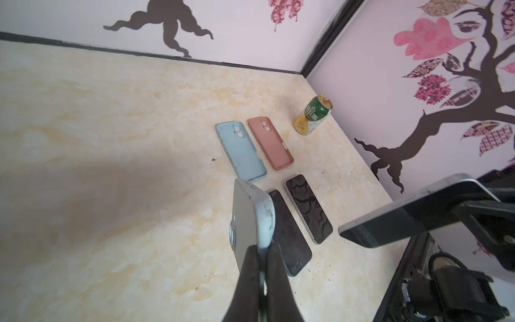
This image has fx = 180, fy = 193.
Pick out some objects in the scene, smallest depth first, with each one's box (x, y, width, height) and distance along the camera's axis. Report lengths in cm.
black smartphone: [268, 190, 44, 87], 35.3 cm
black smartphone: [285, 175, 48, 69], 41.1 cm
light blue phone case: [216, 121, 51, 60], 42.7 cm
pink phone case: [248, 117, 46, 53], 47.9 cm
green beverage can: [294, 95, 39, 40], 49.9 cm

